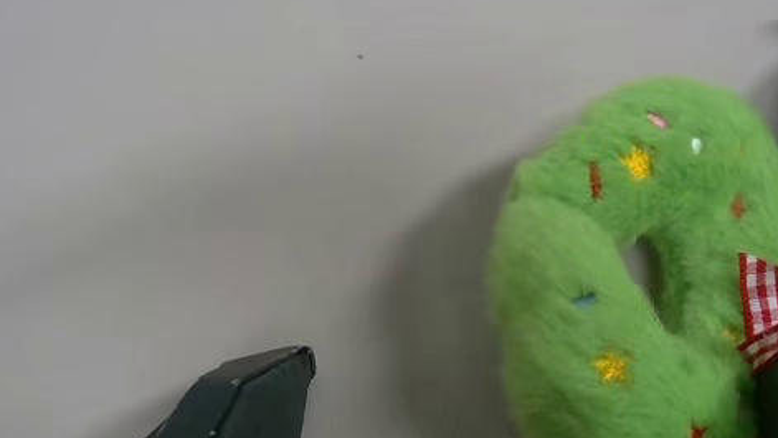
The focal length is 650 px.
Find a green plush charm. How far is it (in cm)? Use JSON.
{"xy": [628, 392], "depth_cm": 9.2}
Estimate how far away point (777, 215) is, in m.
0.11
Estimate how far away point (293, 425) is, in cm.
9.1
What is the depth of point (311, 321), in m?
0.12
